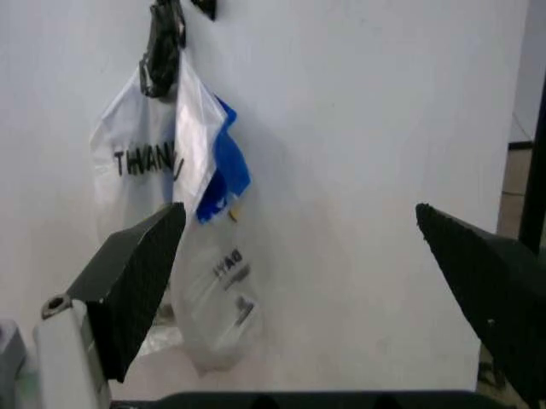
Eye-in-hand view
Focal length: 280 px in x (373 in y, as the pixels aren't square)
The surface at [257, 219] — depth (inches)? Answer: 18.7 in
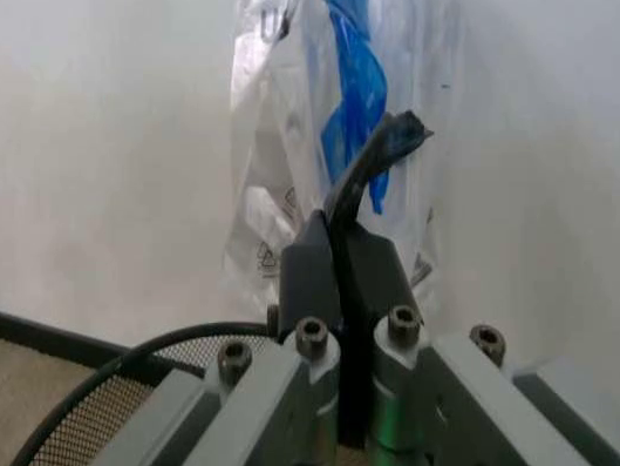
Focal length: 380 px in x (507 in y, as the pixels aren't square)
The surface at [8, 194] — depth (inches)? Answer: 26.4 in
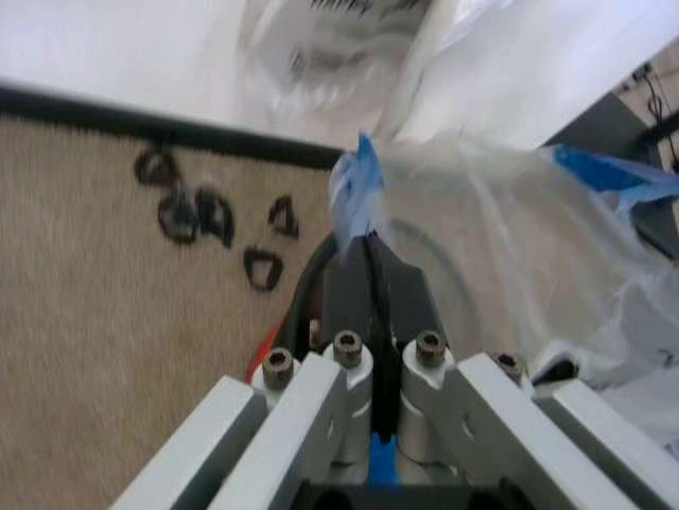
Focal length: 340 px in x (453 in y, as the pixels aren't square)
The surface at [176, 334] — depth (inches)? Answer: 18.6 in
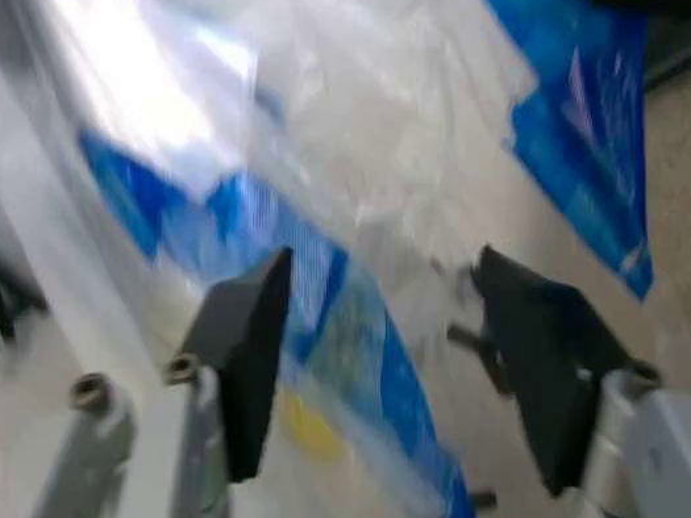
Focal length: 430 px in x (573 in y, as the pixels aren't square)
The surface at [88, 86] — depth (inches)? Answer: 8.0 in
